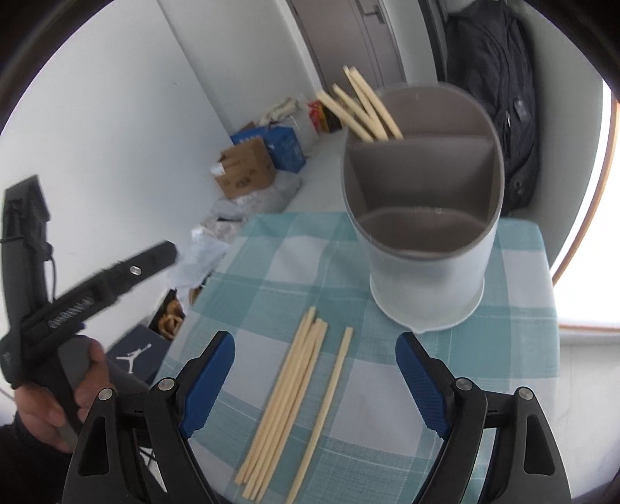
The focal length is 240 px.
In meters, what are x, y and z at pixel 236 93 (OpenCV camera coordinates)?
(-0.509, -1.118, 1.152)

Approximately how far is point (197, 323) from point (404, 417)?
26.9 cm

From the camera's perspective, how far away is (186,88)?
824mm

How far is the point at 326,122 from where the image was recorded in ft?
5.330

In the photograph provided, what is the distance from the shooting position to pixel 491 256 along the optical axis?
0.211 metres

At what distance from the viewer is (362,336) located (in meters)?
0.212

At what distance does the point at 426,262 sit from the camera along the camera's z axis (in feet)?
0.407

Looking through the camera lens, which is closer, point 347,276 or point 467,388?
point 467,388

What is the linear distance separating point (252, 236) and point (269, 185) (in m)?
0.847

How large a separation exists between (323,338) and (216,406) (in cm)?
13.7

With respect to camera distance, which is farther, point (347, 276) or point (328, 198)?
point (328, 198)

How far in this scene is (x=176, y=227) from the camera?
98.1cm

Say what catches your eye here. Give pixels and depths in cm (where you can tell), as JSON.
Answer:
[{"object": "utensil holder", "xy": [426, 248]}, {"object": "table", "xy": [515, 272], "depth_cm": 18.9}]

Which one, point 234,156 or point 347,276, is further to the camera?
point 234,156

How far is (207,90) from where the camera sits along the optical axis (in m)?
0.956

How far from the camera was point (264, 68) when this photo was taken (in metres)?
1.295

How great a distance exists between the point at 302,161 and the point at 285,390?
1.433 meters

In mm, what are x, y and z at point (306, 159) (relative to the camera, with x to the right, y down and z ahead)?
(-71, -732, 1471)
